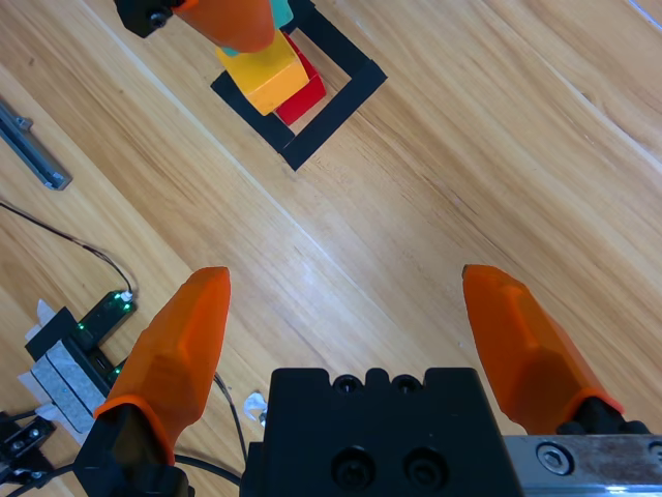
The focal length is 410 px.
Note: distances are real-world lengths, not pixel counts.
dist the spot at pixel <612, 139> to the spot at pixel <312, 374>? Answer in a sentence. A string stretched from the spot at pixel <612, 139> to the spot at pixel <312, 374> would measure 0.317 metres.
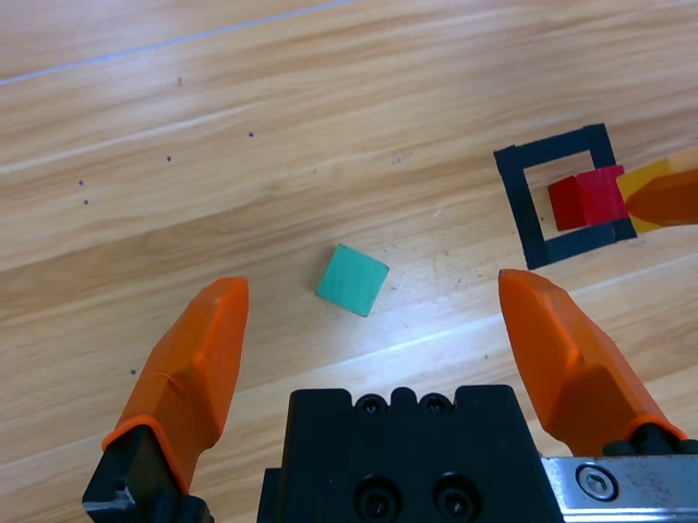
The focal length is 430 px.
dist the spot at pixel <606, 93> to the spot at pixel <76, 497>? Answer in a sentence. A string stretched from the spot at pixel <606, 93> to the spot at pixel <76, 497> would measure 0.538 metres.
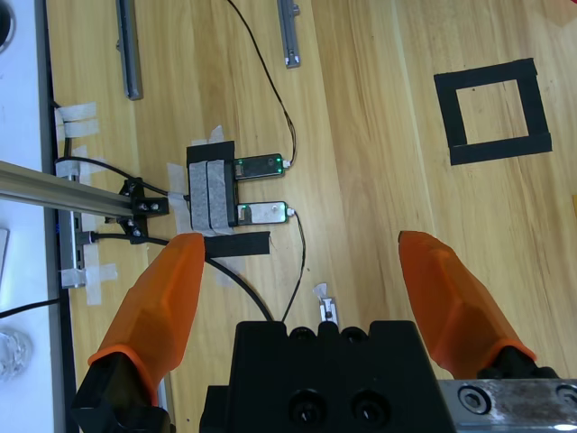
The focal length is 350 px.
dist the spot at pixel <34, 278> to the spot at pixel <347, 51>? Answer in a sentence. A string stretched from the spot at pixel <34, 278> to the spot at pixel <347, 51> would measure 0.447 metres.
